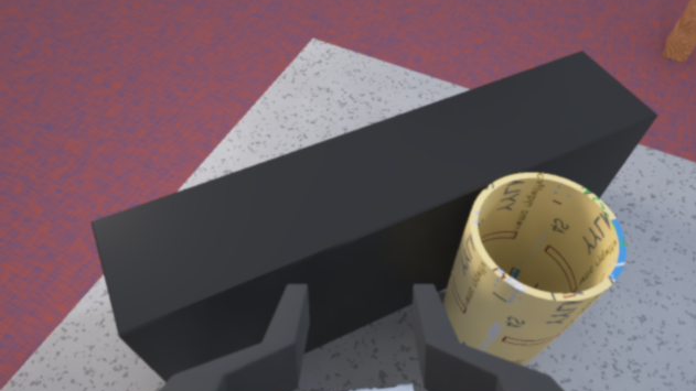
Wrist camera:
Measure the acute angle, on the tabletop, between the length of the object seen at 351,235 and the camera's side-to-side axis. About 26 deg.
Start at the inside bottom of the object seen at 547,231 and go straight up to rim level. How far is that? About 8.4cm.
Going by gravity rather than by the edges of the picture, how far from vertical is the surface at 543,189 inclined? About 0 deg.
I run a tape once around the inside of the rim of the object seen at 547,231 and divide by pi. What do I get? About 5.0cm.
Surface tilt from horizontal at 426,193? About 0 deg.
